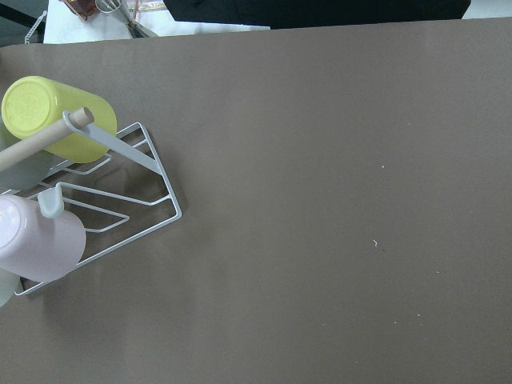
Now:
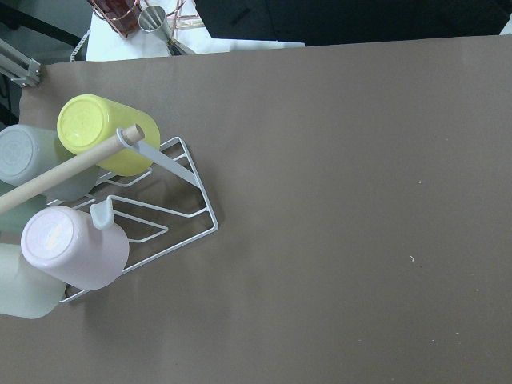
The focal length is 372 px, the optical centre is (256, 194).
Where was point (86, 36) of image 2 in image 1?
[42, 17]
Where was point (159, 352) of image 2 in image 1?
[122, 344]
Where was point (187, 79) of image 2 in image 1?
[148, 62]
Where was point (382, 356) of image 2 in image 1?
[345, 340]
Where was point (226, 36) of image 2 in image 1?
[189, 18]
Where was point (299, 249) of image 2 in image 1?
[264, 235]
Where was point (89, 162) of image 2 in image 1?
[34, 147]
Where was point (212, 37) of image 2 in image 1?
[175, 19]
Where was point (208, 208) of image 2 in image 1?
[170, 195]
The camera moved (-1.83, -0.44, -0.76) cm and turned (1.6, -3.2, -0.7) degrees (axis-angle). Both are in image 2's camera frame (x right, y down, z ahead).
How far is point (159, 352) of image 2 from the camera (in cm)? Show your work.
Match in image 1: (122, 344)
Lens distortion: small
Without the rotation = (122, 344) rotated by (-1.6, 3.2, 0.7) degrees = (142, 352)
Shift in x = 142 - 159 = -17 px
Pixels from centre = 142 - 256 = -114 px
Depth = (focal length * move right - pixels from centre * move ahead) / shift = (372 * (-1.83) - (-114) * (-0.76)) / (-17) = (-680.76 - 86.64) / (-17) = -767.4 / (-17) = 45.1 cm
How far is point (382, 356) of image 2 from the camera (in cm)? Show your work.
Match in image 1: (345, 340)
Lens distortion: small
Without the rotation = (345, 340) rotated by (-1.6, 3.2, 0.7) degrees = (367, 356)
Shift in x = 367 - 382 = -15 px
Pixels from centre = 367 - 256 = 111 px
Depth = (focal length * move right - pixels from centre * move ahead) / shift = (372 * (-1.83) - 111 * (-0.76)) / (-15) = (-680.76 - (-84.36)) / (-15) = -596.4 / (-15) = 39.8 cm
